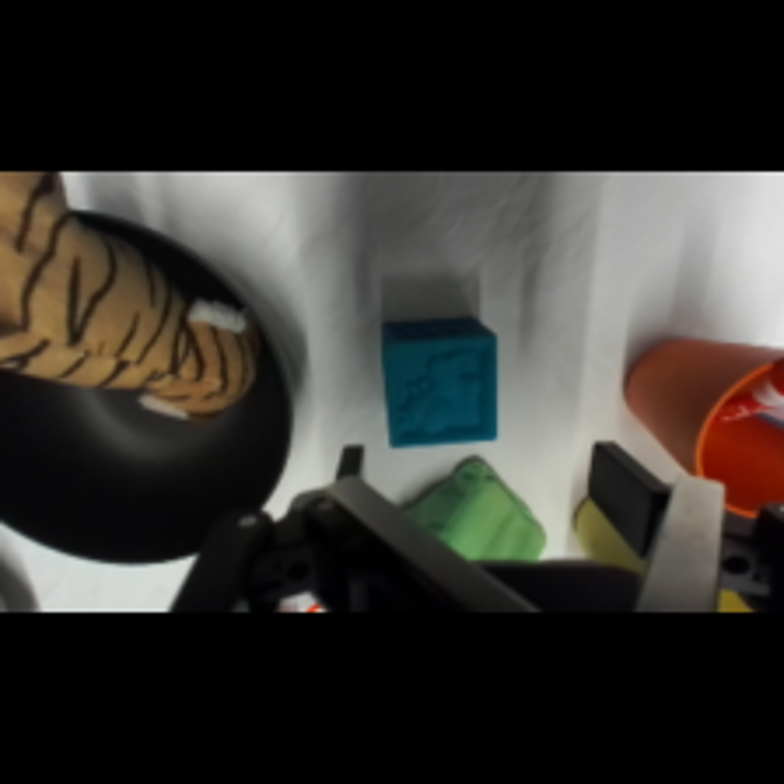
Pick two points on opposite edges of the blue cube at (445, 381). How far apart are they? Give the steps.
True size: about 5.3 cm
Endpoints: (388, 385), (496, 379)
Size in pixels = sqrt((496 - 388)^2 + (385 - 379)^2) = 108 px
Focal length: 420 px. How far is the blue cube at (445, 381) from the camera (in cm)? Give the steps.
Depth = focal length * true size / size in pixels = 420 * 5.3 / 108 = 20.6 cm
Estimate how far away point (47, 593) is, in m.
0.306
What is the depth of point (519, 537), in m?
0.271
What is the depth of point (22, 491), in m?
0.226
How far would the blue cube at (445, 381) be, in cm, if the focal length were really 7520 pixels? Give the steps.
Depth = focal length * true size / size in pixels = 7520 * 5.3 / 108 = 369.0 cm
